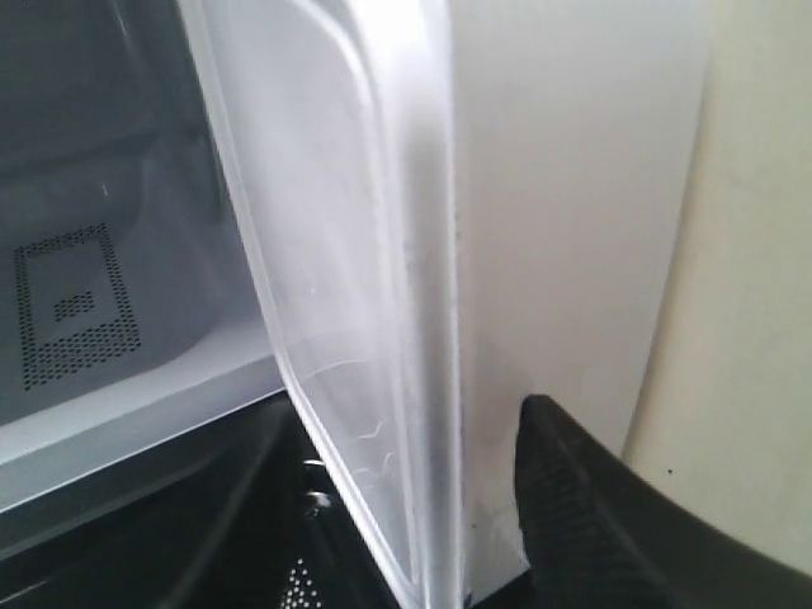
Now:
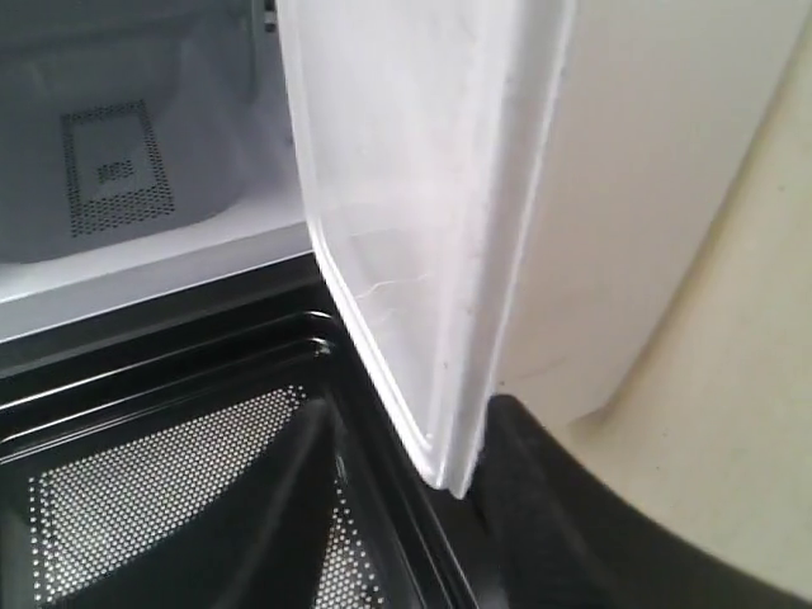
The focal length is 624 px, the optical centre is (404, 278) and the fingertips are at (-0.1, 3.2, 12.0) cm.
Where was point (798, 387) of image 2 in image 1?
out of view
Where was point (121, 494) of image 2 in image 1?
out of view
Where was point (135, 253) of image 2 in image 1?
[99, 406]
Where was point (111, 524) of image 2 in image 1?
out of view
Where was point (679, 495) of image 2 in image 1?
out of view
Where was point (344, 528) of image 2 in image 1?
out of view
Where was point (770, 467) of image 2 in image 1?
out of view
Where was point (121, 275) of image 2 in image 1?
[81, 438]
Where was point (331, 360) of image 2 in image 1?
[333, 518]
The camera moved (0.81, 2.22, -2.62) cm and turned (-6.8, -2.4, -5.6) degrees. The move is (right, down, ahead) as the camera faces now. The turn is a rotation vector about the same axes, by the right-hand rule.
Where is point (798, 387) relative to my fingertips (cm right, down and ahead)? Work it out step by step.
Match in image 1: out of view, so can't triangulate
Depth ≈ 13.4 cm
Right of the camera = (x − centre x) × depth / focal length = (798 − 404) × 13.4 / 624 = 8.5 cm
Down from the camera = (y − centre y) × depth / focal length = (387 − 278) × 13.4 / 624 = 2.3 cm
From the fingertips = (right, down, depth) − fingertips = (8.5, 2.3, 13.4) − (-0.1, 3.2, 12.0) = (8.6, -0.9, 1.4) cm
Between the fingers? no
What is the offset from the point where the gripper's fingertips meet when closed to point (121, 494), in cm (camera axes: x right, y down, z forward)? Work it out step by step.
Match in image 1: out of view, so can't triangulate
Depth ≈ 24.6 cm
Right of the camera ≈ -11.0 cm
Down from the camera ≈ 8.4 cm
From the fingertips = (right, down, depth) − fingertips = (-11.0, 8.4, 24.6) − (-0.1, 3.2, 12.0) = (-10.9, 5.2, 12.6) cm
Between the fingers? no
